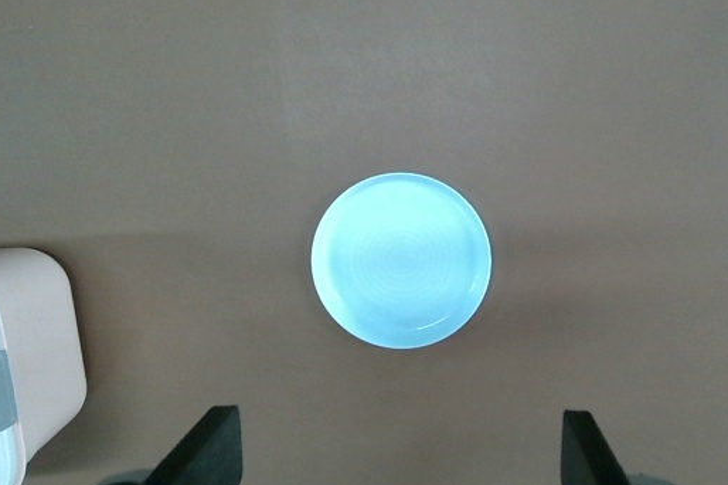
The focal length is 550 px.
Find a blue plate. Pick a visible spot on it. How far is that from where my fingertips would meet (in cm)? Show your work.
Where the fingertips would meet: at (406, 423), depth ~ 16.4 cm
Blue plate: at (400, 257), depth ~ 58.0 cm
Forward = object depth - fingertip depth = 58.0 - 16.4 = 41.6 cm
Right of the fingertips ~ -3.4 cm
Down from the fingertips ~ -2.4 cm
Straight-line distance = sqrt(forward**2 + right**2 + down**2) = sqrt(41.6**2 + (-3.4)**2 + (-2.4)**2) = 41.8 cm
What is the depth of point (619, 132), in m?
0.57
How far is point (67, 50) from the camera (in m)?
0.55
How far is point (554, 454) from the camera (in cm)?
61.8
